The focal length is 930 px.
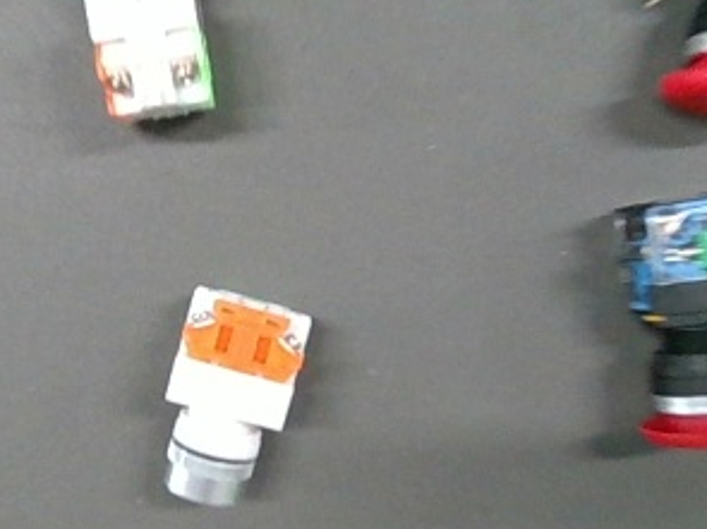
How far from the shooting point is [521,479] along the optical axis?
0.311 metres

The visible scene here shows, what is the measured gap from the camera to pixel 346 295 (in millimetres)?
303

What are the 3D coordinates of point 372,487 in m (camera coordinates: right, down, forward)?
(0.006, 0.075, 0.307)

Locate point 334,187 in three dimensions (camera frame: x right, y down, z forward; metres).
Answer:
(-0.007, -0.024, 0.300)

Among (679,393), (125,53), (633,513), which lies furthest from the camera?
(633,513)

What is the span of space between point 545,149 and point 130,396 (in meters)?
0.155

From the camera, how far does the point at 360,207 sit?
301 millimetres

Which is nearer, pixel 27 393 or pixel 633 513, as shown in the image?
pixel 27 393

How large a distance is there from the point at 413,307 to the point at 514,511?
7.7 centimetres

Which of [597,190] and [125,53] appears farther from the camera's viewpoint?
[597,190]

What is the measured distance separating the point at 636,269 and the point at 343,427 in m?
0.103

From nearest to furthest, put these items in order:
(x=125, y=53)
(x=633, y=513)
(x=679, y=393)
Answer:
(x=125, y=53)
(x=679, y=393)
(x=633, y=513)

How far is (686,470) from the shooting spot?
0.316 meters

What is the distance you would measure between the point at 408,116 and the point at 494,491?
0.126 m

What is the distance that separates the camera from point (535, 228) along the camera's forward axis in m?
0.306

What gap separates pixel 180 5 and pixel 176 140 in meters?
0.048

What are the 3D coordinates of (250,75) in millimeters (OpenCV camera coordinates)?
(-33, -59, 295)

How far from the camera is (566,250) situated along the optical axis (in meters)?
0.307

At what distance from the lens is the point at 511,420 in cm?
31.0

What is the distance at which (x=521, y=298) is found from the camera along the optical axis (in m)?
0.307

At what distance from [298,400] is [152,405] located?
48mm

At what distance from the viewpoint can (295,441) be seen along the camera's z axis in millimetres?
304

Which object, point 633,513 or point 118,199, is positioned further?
point 633,513
